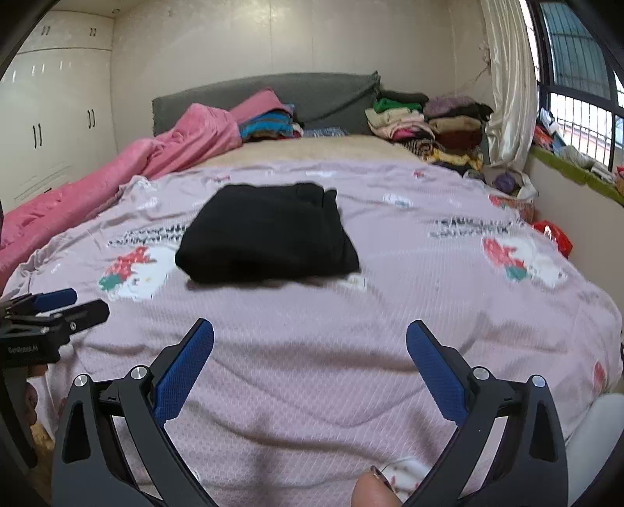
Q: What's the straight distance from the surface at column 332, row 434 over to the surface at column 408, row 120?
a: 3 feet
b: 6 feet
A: b
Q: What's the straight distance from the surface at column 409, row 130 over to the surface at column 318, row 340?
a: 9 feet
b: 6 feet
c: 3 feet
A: b
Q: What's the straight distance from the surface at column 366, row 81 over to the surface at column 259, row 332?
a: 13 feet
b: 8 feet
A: b
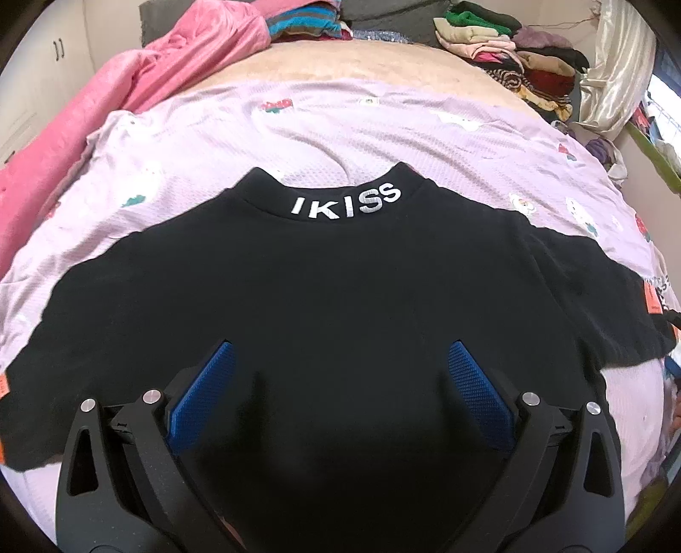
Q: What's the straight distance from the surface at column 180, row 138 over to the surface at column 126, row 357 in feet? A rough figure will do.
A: 1 foot.
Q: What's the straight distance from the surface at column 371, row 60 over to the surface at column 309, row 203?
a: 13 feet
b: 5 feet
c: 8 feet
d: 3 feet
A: d
